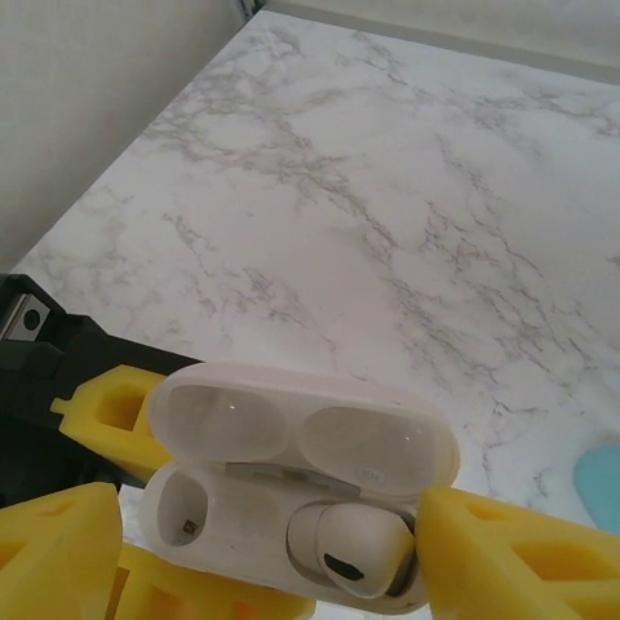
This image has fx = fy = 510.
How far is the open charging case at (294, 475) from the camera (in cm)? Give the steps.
Actual size ≈ 4.0 cm
Edges: (270, 585), (316, 376)
Size in the image = √((316 - 270)² + (585 - 376)²) = 214 px
Depth = focal length · actual size / size in the image = 510 · 4.0 / 214 = 9.5 cm
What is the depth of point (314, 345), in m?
0.443
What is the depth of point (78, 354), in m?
0.124
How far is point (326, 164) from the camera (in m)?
0.534
